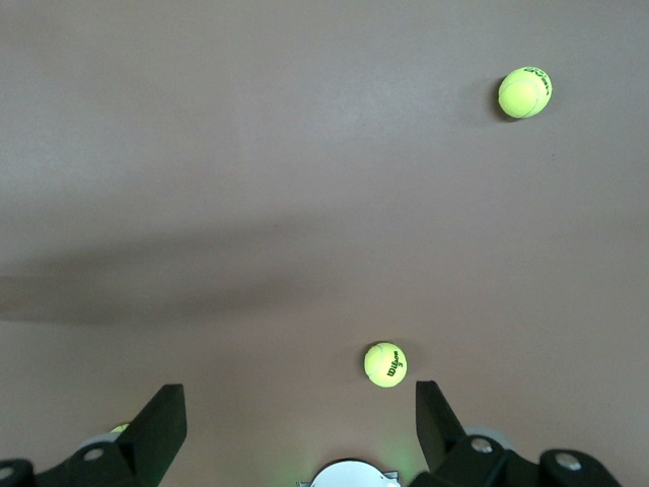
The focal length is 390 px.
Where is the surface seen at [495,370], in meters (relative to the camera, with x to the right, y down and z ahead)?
(0.294, 0.219, 0.681)

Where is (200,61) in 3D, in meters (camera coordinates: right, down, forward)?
(-0.183, -0.265, 0.563)

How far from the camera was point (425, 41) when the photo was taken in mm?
560

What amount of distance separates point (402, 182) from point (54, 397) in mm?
700

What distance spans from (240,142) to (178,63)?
14.0 cm

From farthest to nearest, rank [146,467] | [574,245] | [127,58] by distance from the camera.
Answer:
[574,245] > [127,58] > [146,467]

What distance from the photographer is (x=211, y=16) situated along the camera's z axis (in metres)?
0.55

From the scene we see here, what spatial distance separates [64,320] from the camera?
64.9cm

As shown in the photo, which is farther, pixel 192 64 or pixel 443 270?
pixel 443 270

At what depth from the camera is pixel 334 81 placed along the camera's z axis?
571 mm

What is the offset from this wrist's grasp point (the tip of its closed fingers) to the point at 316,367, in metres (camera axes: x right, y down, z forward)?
(-0.006, 0.151, 0.511)

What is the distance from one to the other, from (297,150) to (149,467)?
0.52 m

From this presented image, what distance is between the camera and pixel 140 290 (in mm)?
639

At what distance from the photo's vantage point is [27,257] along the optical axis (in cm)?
62.3

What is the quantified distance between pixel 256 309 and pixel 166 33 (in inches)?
17.07

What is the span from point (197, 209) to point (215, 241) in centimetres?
5.8

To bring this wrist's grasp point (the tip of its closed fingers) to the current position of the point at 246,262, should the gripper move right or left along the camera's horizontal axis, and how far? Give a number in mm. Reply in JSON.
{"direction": "left", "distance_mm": 118}

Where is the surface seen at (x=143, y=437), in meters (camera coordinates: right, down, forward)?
(-0.054, 0.057, 0.115)

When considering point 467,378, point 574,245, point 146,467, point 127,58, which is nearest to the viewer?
point 146,467

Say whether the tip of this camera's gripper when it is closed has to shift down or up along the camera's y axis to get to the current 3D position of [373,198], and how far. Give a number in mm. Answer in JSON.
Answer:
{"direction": "up", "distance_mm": 132}

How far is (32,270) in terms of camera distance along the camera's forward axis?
628 millimetres

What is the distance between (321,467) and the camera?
0.72 m

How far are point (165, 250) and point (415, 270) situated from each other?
0.40 m

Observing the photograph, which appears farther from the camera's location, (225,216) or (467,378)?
(467,378)

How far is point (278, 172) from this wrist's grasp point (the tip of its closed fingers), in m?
0.47

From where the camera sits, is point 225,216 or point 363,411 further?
point 363,411

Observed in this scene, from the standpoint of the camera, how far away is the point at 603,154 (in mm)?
599
